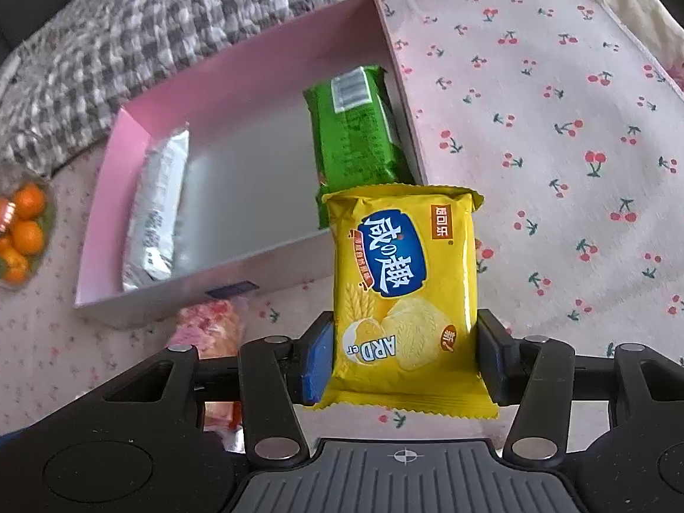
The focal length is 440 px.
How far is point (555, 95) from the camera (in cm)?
26.2
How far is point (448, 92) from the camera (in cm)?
28.7
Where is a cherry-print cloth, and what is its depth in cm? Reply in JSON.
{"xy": [620, 225], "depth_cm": 21.1}
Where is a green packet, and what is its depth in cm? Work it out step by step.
Location: (358, 148)
Edge pixels: (315, 154), (395, 132)
Apparent size = √((395 - 315)² + (154 - 132)²) = 83 px
Real size ≈ 4.4 cm
Depth = focal length × real size / apparent size = 440 × 4.4 / 83 = 23.3 cm
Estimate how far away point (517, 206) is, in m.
0.232
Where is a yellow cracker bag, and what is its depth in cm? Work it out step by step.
Location: (404, 241)
Edge pixels: (407, 409), (414, 186)
Apparent size = √((414 - 407)² + (409 - 186)²) = 223 px
Real size ≈ 6.9 cm
Depth = focal length × real size / apparent size = 440 × 6.9 / 223 = 13.6 cm
